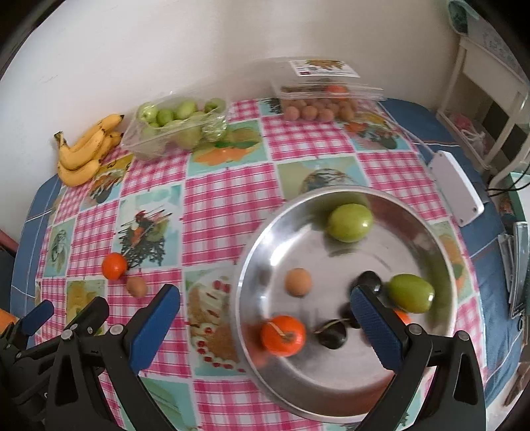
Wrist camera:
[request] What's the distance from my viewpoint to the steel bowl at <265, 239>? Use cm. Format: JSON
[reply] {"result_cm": 18.9}
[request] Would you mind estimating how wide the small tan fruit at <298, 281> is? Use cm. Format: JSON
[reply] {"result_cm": 2.6}
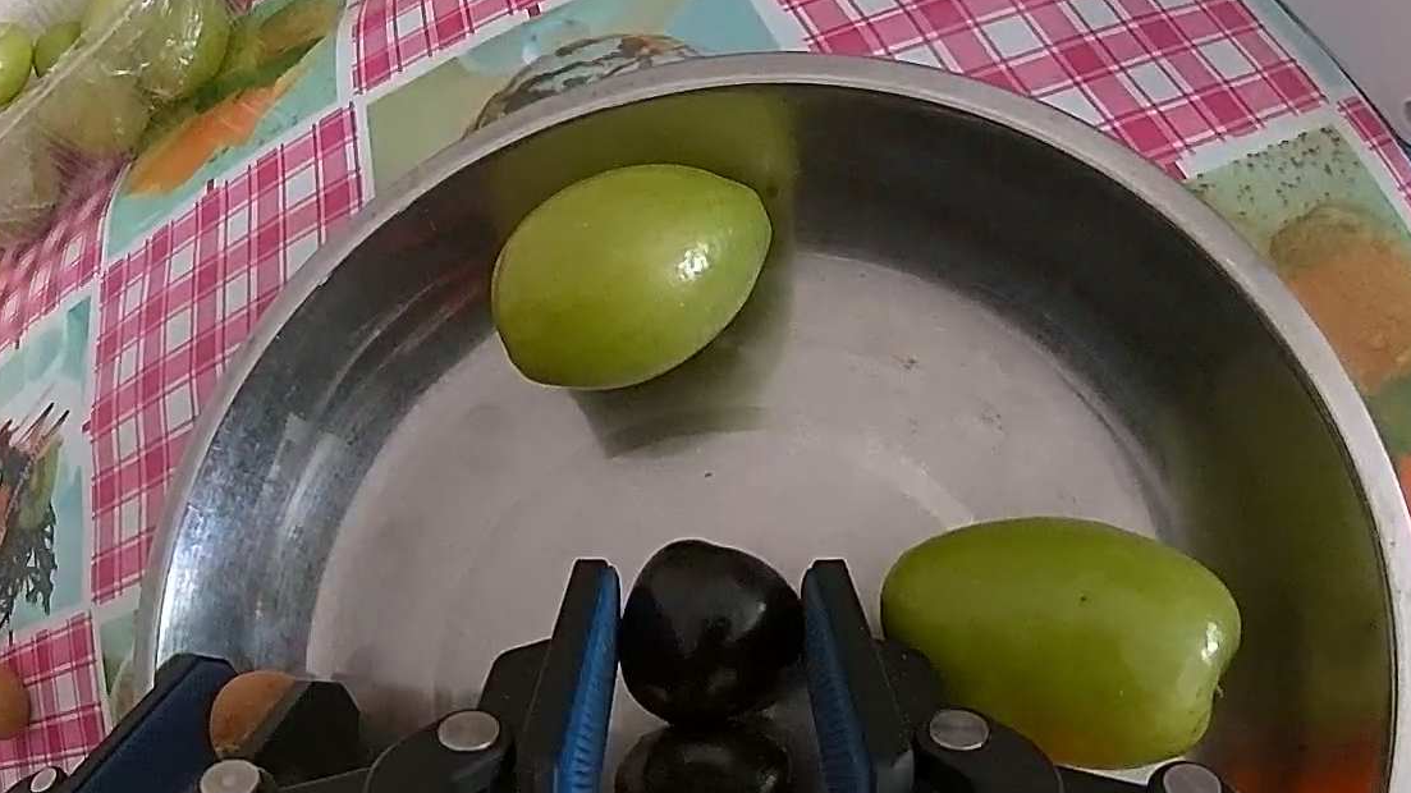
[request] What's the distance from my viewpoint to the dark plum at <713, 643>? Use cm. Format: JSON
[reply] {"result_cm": 11.1}
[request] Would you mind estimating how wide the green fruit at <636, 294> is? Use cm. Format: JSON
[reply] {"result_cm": 3.8}
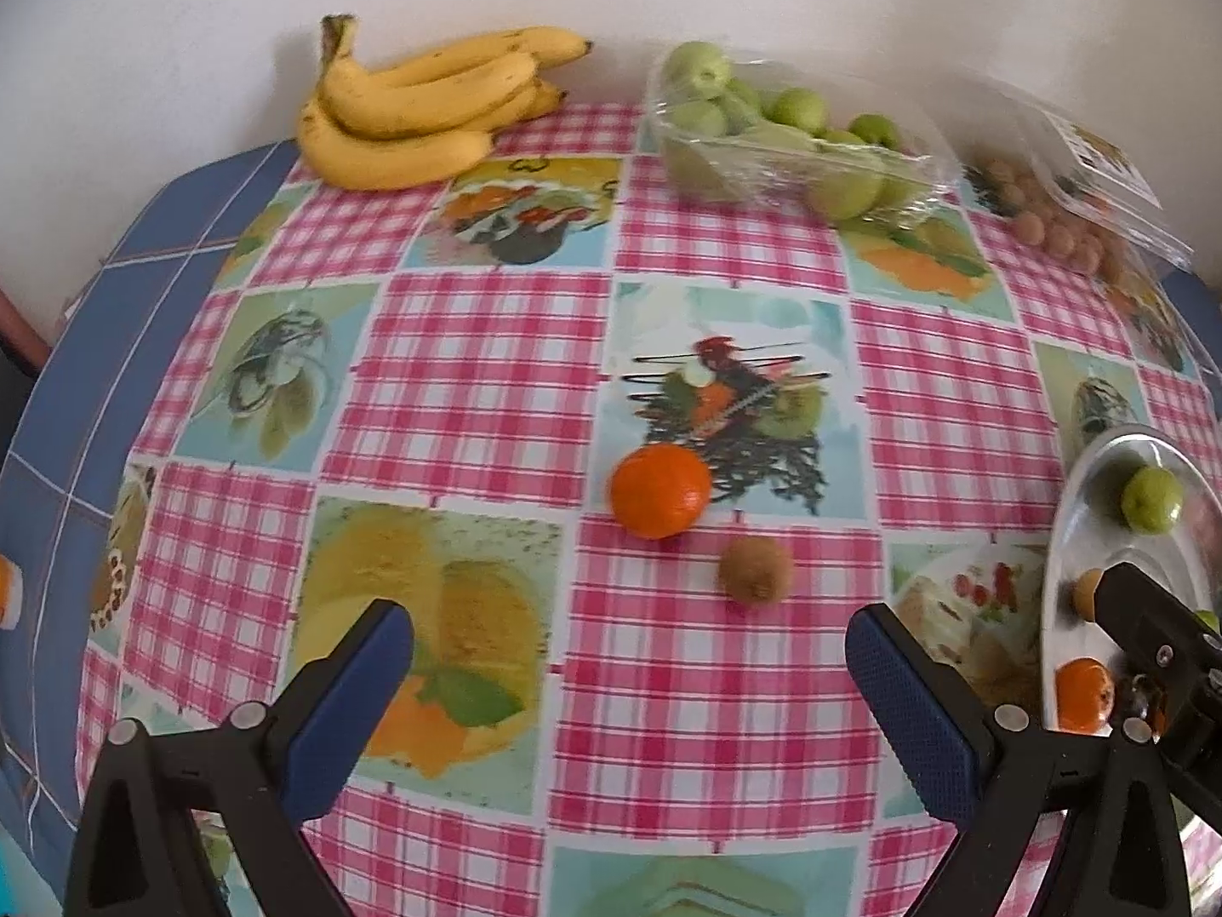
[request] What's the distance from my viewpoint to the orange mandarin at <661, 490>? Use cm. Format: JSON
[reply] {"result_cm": 17.5}
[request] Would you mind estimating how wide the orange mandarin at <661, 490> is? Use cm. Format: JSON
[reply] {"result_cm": 3.6}
